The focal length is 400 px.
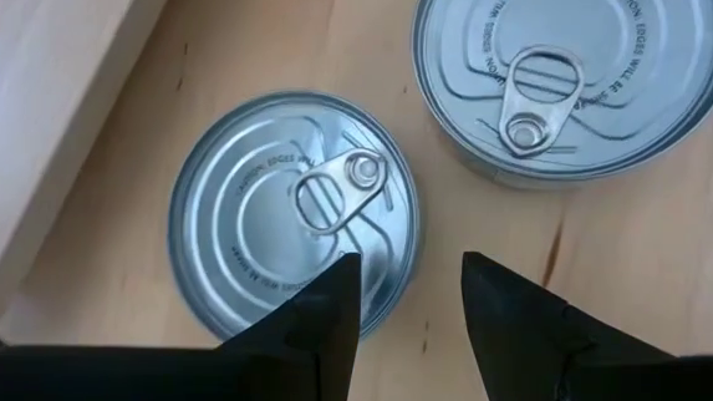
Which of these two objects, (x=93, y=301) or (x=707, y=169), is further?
(x=93, y=301)

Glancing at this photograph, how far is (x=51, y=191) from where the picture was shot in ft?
0.50

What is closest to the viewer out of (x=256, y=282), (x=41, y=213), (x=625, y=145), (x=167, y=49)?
(x=625, y=145)

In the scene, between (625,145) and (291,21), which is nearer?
(625,145)

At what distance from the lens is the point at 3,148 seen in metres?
0.15

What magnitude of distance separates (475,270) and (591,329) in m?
0.03

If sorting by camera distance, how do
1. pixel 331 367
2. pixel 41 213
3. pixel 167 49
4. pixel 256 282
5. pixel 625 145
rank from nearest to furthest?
pixel 331 367
pixel 625 145
pixel 256 282
pixel 41 213
pixel 167 49

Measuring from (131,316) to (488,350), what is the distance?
0.15 meters

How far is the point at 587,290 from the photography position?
0.13 m

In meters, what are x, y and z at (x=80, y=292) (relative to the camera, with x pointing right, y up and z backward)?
(-0.118, -0.039, -0.173)

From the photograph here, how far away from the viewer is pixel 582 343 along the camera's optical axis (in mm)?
60

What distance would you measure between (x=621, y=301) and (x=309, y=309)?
11.0 cm

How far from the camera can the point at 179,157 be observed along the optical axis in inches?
6.66

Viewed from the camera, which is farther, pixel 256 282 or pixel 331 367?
pixel 256 282

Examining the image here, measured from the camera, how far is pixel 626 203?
0.428 feet

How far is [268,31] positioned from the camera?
0.17m

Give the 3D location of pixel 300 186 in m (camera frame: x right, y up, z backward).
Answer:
(-0.017, 0.004, -0.121)

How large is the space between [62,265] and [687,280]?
238 millimetres

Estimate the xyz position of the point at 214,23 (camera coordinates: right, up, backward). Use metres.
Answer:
(-0.061, 0.076, -0.174)

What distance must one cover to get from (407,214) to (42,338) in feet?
0.56

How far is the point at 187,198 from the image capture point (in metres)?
0.12

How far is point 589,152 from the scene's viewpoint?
0.10m
